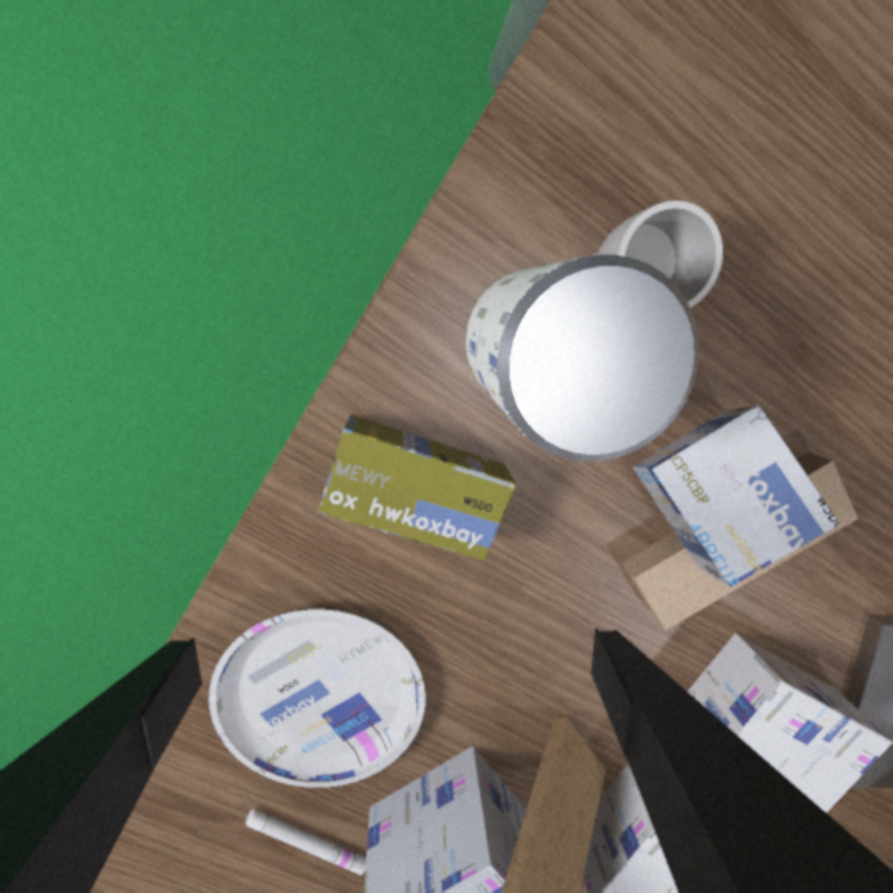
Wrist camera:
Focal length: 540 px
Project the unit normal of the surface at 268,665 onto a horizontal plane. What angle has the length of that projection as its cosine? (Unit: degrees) 90
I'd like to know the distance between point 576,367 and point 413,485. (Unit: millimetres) 117
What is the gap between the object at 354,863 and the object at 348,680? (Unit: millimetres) 38
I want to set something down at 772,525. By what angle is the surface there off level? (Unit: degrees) 20
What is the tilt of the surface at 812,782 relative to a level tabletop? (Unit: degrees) 0
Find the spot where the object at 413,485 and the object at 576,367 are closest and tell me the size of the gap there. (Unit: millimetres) 34
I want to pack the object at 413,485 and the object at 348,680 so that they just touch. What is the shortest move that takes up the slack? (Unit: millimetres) 67
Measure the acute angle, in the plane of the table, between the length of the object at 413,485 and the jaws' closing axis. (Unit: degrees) 20
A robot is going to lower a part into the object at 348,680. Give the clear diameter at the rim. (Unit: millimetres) 124
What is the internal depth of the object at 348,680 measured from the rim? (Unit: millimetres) 10
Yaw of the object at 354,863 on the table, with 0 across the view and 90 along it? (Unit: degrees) 35
